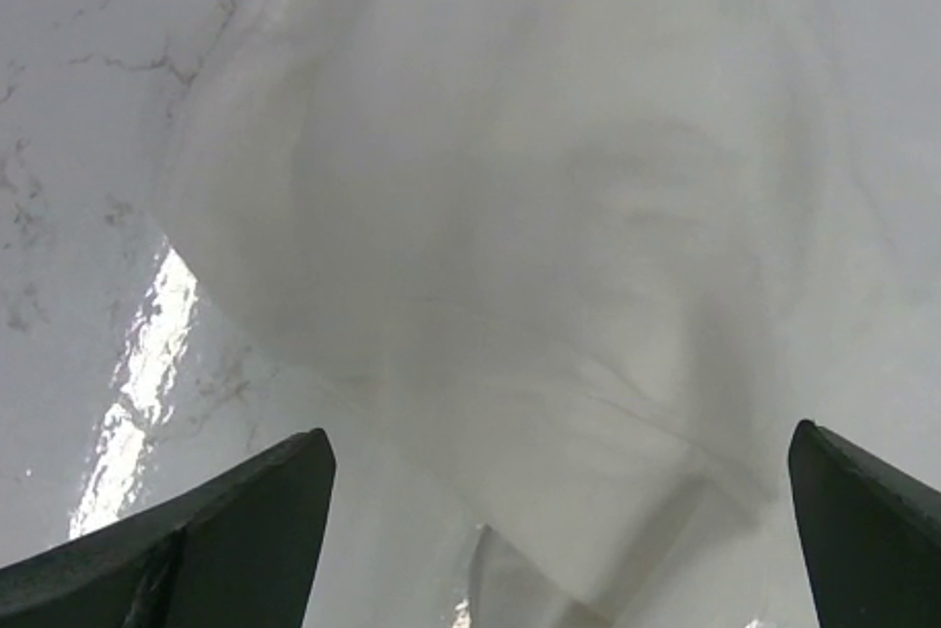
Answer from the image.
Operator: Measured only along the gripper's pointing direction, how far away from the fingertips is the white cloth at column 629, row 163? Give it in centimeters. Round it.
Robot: ~11cm
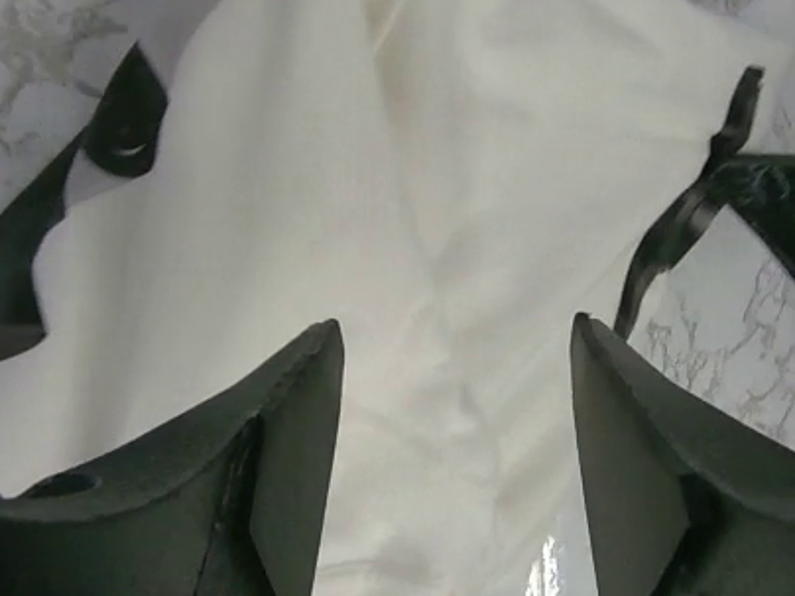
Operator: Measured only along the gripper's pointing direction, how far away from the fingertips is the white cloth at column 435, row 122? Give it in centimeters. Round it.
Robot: ~12cm
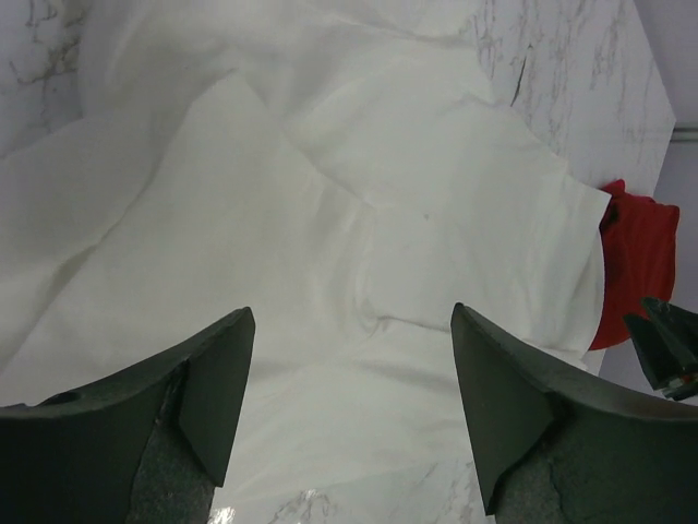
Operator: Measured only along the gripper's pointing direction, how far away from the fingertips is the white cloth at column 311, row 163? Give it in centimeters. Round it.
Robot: ~13cm
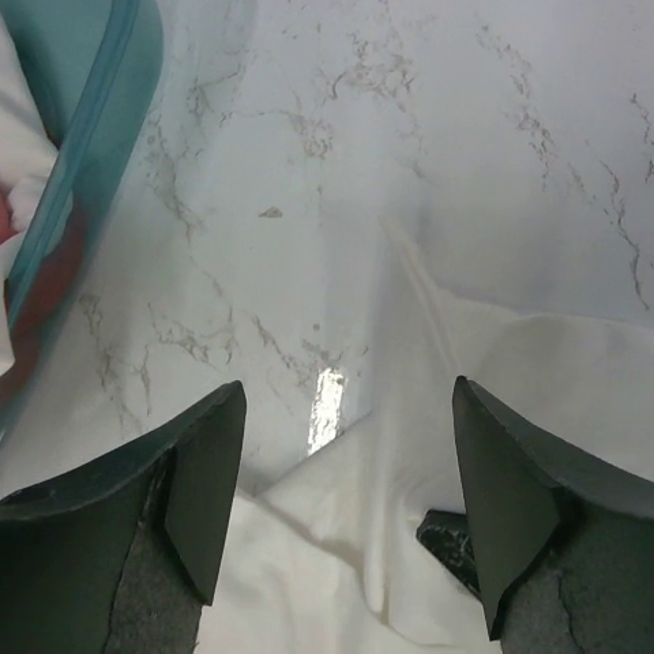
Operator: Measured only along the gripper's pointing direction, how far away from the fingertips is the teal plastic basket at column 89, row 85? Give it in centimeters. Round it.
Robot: ~12cm
